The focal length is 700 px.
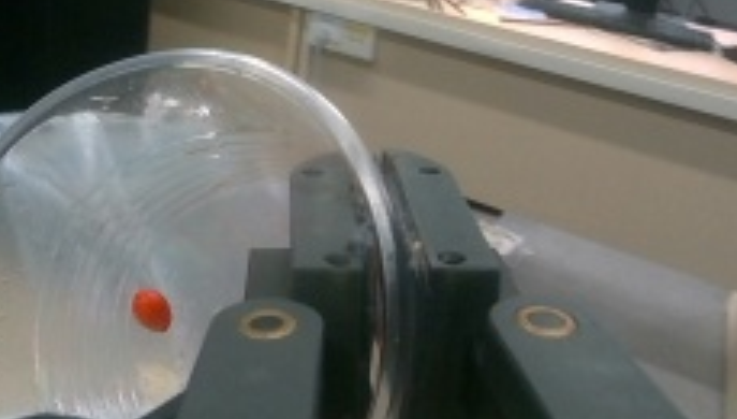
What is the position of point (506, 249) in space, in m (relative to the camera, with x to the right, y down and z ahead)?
(0.388, 0.111, 2.061)

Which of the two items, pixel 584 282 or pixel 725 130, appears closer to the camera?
pixel 725 130

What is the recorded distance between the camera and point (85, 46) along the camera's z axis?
134.0 centimetres

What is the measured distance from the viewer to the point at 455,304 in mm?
79

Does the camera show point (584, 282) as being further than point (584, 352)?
Yes

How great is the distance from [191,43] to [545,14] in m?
0.860

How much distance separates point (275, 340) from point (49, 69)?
136.1 cm

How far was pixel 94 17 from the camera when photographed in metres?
1.332

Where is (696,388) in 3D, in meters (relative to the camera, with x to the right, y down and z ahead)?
(0.739, 0.402, 1.699)

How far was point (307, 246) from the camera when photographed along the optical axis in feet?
0.272

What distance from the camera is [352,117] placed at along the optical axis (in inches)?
65.58

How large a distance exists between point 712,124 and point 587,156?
23.2 centimetres

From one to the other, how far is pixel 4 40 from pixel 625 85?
117.5 centimetres

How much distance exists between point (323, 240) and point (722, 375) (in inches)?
74.84

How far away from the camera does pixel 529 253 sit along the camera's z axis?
6.858 ft

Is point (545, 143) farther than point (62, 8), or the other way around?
point (545, 143)

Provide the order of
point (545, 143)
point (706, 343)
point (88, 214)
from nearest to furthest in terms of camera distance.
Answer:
point (88, 214) < point (545, 143) < point (706, 343)

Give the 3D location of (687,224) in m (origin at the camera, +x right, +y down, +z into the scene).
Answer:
(0.625, 0.026, 1.456)

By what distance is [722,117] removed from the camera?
1.347m

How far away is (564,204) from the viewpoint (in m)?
1.542

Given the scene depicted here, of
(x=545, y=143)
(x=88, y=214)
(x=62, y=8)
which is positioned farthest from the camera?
(x=545, y=143)

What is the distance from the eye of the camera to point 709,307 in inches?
78.69

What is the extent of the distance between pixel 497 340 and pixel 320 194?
34mm
